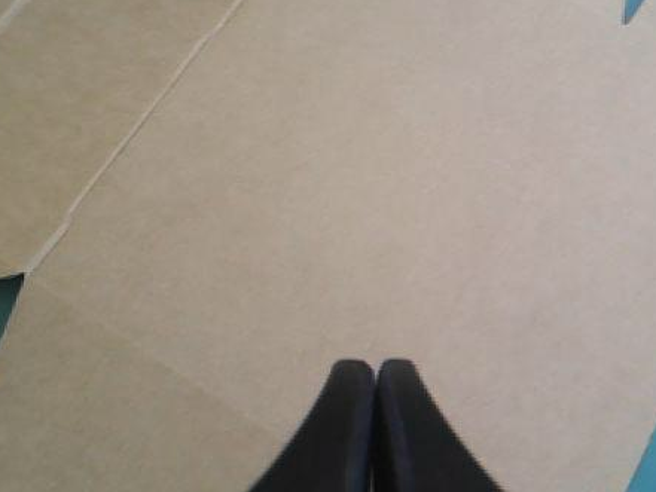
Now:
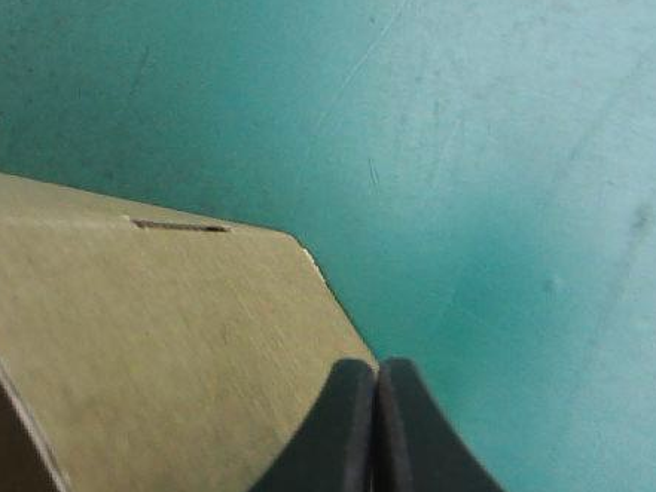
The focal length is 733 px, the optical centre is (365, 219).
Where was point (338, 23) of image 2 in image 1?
out of view
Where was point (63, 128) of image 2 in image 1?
out of view
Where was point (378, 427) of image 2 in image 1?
on the gripper
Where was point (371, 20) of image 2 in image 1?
out of view
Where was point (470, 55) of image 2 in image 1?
out of view
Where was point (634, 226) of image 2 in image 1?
out of view
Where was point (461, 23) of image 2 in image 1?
out of view
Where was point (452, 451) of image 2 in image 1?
on the gripper
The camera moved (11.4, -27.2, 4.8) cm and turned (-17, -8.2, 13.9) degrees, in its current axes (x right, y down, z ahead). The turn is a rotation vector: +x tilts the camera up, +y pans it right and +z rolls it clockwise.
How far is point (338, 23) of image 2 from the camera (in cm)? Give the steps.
In image 1: out of view, so can't triangulate
Depth ≈ 27.8 cm
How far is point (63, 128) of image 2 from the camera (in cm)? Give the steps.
In image 1: out of view, so can't triangulate
Depth ≈ 29.7 cm
